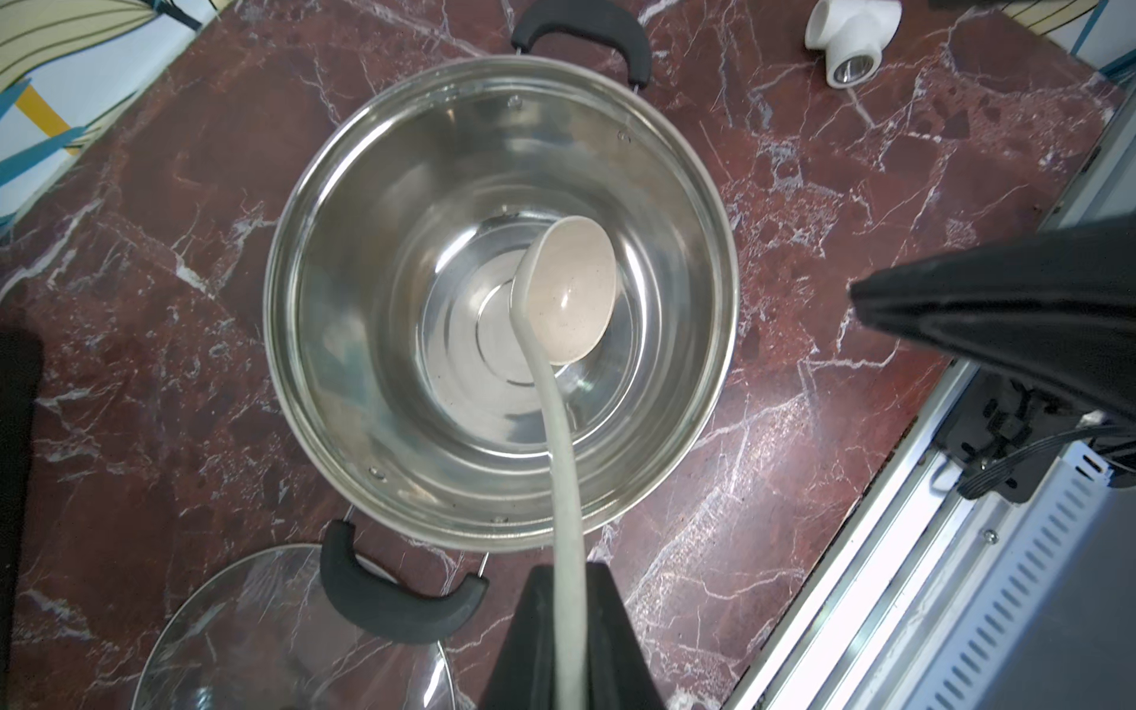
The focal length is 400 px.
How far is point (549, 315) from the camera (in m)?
0.25
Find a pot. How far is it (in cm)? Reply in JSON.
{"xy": [345, 345], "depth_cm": 25.2}
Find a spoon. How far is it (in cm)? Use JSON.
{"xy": [563, 462], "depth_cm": 11.3}
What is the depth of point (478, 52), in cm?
37.1
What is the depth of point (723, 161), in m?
0.35
